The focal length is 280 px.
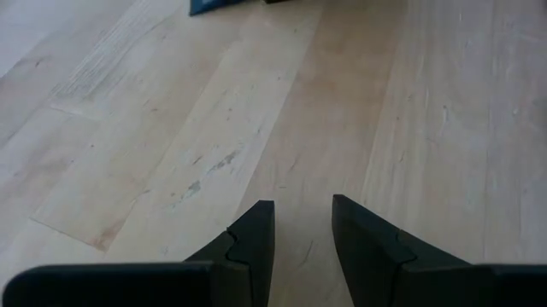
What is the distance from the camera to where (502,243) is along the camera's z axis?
9.9cm

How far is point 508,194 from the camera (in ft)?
0.349

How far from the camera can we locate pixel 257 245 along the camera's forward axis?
6.7cm

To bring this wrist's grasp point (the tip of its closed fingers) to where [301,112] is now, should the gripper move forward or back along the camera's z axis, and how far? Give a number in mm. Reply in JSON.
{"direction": "forward", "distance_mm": 27}

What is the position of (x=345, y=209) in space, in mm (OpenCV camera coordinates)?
(23, 17, 91)

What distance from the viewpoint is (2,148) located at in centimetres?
14.8

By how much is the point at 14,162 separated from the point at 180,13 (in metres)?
0.132

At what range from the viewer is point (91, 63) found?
0.572ft

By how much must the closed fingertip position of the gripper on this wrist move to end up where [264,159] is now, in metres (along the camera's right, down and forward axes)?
(-0.015, -0.018, 0.017)

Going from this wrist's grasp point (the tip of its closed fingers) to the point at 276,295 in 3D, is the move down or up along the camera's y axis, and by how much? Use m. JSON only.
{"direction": "down", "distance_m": 0.031}

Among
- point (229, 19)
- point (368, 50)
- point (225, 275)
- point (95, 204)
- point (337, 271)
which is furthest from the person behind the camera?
point (229, 19)

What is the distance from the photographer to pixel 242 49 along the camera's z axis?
0.163 m

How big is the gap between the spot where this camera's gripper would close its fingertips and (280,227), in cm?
1.2

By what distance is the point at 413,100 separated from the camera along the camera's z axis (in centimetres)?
13.2

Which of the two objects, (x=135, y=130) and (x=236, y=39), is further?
(x=236, y=39)

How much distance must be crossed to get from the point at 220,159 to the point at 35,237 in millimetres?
88

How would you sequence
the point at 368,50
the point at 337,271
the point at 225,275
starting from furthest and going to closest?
the point at 368,50
the point at 337,271
the point at 225,275

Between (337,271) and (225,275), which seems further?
(337,271)

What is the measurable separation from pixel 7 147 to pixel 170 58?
0.100 m

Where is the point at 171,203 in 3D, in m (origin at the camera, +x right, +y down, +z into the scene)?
(-0.046, 0.021, 0.122)

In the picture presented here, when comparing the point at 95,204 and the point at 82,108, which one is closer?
the point at 95,204

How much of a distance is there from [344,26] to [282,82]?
0.055 metres

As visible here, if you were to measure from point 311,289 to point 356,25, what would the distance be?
14.5cm

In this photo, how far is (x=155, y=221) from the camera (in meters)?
0.118

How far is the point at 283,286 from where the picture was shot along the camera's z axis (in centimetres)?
10.0

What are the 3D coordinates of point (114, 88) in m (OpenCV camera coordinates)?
(-0.095, -0.040, 0.161)
